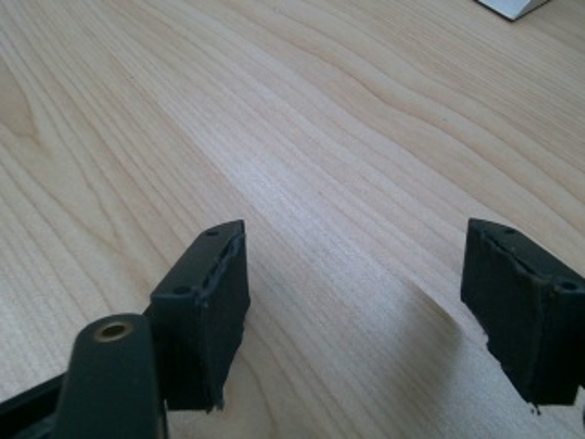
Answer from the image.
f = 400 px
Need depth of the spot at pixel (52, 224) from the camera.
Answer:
Looks like 0.119 m.
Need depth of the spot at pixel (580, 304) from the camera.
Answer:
Looks like 0.061 m.
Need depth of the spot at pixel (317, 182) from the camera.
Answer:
Looks like 0.132 m.
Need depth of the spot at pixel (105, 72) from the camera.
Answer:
Looks like 0.154 m.
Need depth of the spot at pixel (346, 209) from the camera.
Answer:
Looks like 0.126 m.
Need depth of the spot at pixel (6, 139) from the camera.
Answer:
Looks like 0.134 m.
